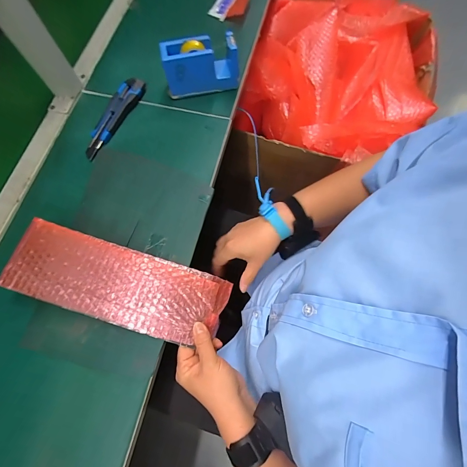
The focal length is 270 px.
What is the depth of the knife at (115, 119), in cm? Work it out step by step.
Opposite edges: (141, 80), (86, 157)
Actual size across the line of sight ≈ 17.2 cm
Apparent size = √((141 - 86)² + (157 - 80)²) = 95 px
Distance = focal length · actual size / apparent size = 270 · 17.2 / 95 = 48.9 cm
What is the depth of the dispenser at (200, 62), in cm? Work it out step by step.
Opposite edges: (163, 69), (238, 56)
Actual size across the line of sight ≈ 13.7 cm
Apparent size = √((238 - 163)² + (69 - 56)²) = 76 px
Distance = focal length · actual size / apparent size = 270 · 13.7 / 76 = 48.7 cm
